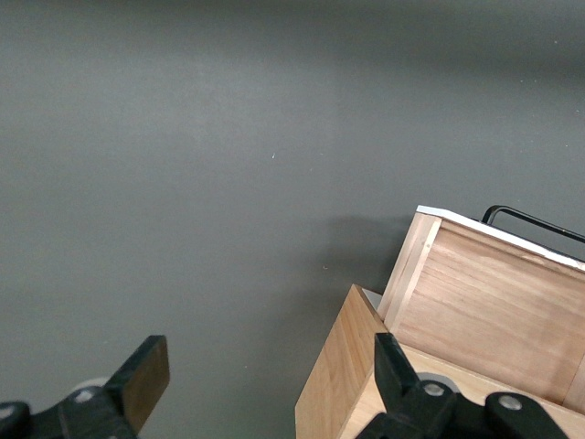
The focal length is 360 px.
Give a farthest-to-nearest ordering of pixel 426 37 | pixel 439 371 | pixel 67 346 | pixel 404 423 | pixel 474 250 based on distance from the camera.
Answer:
1. pixel 67 346
2. pixel 426 37
3. pixel 474 250
4. pixel 439 371
5. pixel 404 423

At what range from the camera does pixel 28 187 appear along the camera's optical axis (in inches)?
22.47

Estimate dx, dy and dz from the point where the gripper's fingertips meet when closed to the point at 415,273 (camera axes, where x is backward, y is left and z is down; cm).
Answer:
(-26.4, -15.6, -0.1)

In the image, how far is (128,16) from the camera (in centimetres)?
53.2

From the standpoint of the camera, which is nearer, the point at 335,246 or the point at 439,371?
the point at 439,371

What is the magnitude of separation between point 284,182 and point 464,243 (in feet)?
0.929

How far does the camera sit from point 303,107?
56.1 centimetres

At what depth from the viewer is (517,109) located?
0.569m

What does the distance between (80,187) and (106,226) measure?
7.3cm

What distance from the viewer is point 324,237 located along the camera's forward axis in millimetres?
598

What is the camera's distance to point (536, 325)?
49.5cm

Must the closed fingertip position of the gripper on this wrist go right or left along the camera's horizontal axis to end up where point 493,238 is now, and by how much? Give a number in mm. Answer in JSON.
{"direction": "right", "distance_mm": 250}

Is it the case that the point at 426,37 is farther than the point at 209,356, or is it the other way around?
the point at 209,356

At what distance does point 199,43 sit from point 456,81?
407mm

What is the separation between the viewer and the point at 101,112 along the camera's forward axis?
554mm

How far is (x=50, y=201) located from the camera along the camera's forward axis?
1.887ft

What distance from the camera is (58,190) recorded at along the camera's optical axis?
1.878ft

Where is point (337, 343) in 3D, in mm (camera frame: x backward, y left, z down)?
(-564, -68, 191)

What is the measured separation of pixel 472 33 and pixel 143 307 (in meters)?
0.699

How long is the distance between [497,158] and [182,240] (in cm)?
54.1

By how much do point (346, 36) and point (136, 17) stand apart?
12.66 inches

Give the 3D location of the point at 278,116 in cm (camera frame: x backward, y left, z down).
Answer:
(-56.2, 2.7, -17.0)

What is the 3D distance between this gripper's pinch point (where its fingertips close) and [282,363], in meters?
0.507

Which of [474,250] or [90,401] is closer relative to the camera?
[90,401]

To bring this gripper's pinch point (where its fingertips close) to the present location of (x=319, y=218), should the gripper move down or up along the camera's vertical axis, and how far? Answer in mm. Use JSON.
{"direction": "up", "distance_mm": 71}

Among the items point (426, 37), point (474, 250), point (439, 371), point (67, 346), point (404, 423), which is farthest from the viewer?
point (67, 346)

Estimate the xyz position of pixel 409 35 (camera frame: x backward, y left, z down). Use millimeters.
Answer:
(-546, -177, -292)
